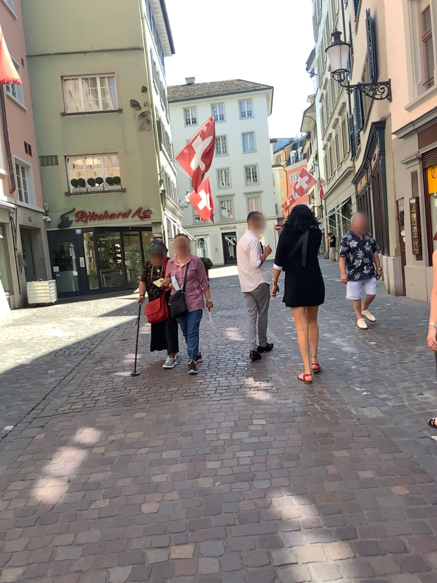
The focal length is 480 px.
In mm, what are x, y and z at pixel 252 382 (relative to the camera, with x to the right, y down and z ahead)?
(321, 894, 4664)

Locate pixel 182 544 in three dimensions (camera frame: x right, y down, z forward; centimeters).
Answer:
(-17, 116, 220)

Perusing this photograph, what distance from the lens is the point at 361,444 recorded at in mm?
3148

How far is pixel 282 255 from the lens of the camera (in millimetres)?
4707

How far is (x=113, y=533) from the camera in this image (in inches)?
92.0

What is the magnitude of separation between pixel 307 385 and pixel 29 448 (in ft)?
7.94

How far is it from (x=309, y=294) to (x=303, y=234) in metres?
0.57

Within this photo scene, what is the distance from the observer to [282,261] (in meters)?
4.71

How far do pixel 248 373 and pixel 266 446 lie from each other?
1.78m

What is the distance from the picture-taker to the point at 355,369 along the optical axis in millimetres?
4875

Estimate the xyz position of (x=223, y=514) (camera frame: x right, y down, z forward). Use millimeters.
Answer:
(18, 1122, 2414)

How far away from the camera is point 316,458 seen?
9.80ft

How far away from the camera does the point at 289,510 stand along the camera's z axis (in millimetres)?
2416

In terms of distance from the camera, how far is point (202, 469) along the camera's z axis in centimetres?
293

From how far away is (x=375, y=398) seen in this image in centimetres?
402

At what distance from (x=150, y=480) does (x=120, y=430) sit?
3.04 feet

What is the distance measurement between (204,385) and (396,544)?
275 centimetres
